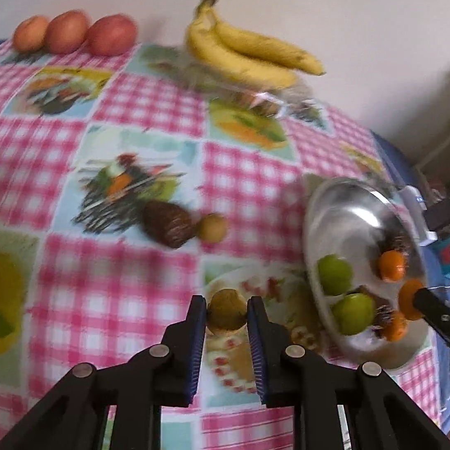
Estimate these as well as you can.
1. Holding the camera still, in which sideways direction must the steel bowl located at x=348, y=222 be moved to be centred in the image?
left
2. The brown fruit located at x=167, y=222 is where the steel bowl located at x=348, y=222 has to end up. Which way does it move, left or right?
left
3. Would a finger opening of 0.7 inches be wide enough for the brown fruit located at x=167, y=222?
no
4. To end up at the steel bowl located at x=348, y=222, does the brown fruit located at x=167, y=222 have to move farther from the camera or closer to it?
farther
